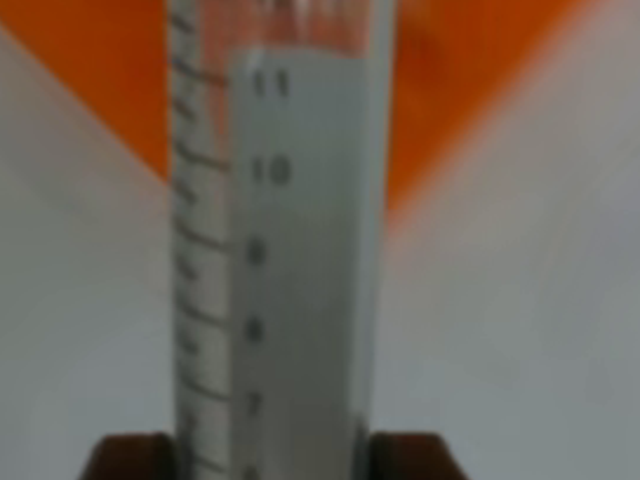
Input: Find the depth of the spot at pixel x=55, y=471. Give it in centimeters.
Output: 32.8 centimeters.
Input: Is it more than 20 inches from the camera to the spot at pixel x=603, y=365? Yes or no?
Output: No.
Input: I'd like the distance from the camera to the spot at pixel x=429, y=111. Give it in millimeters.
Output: 317 millimeters.
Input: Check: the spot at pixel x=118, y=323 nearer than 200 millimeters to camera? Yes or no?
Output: No.
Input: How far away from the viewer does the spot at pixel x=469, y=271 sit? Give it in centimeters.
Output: 32.9 centimeters.
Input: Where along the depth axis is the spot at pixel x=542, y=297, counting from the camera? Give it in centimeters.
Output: 32.8 centimeters.
